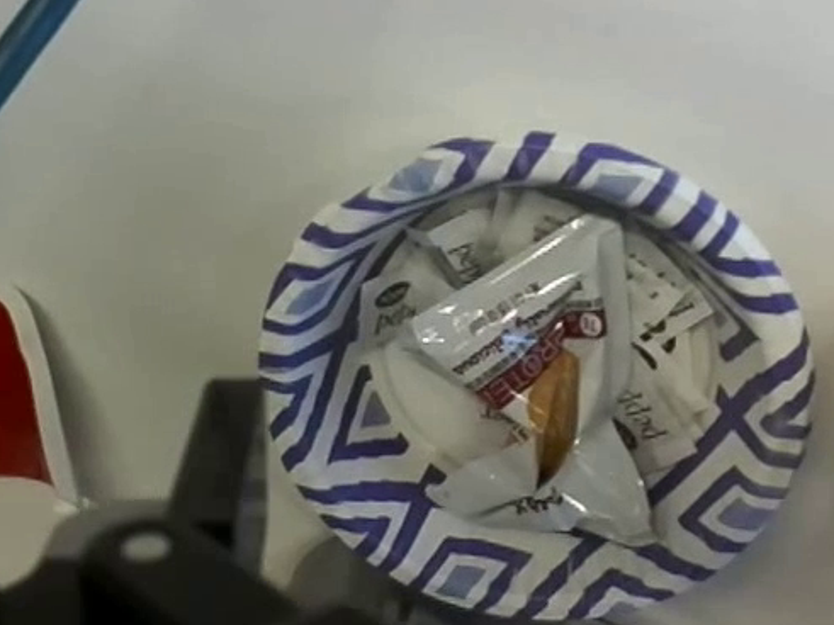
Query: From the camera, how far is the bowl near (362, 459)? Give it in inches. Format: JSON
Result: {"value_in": 15}
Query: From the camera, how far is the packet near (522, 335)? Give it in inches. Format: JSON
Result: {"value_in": 13}
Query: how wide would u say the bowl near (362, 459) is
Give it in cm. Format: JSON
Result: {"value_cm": 15}
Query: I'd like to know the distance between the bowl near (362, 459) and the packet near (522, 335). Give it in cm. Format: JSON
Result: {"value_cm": 7}
